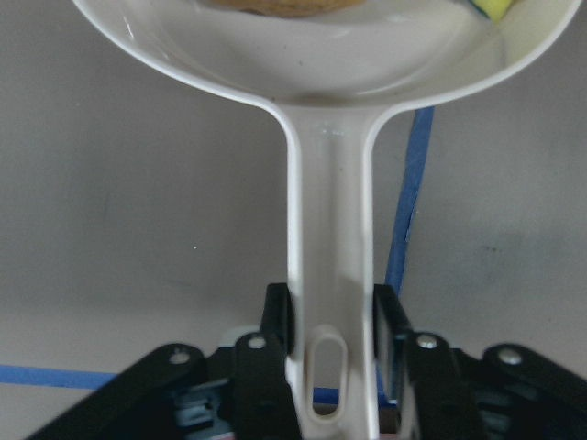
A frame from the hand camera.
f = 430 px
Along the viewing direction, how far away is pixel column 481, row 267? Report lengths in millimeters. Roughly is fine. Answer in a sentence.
Seen from the camera, pixel column 481, row 267 lies at a depth of 244 mm.
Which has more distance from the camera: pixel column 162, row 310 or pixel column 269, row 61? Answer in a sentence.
Of pixel column 269, row 61 and pixel column 162, row 310, the one sitting further away is pixel column 162, row 310.
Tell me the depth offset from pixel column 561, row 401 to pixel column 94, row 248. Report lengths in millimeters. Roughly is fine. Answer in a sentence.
The range offset of pixel column 94, row 248 beyond pixel column 561, row 401 is 130 mm.
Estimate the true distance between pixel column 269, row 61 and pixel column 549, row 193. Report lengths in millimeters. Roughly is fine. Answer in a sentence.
As the crow flies, pixel column 269, row 61 to pixel column 549, row 193 is 174 mm.
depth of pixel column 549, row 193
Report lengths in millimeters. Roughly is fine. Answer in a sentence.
The camera is separated from pixel column 549, row 193 by 243 mm.
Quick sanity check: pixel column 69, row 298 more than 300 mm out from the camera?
nope
